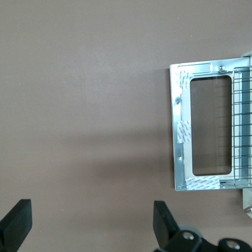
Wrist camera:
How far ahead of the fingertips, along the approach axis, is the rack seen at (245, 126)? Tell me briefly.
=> It's 30.7cm.
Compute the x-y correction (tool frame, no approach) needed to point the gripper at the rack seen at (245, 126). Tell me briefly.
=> The offset is 30.8cm to the right and 2.2cm up.
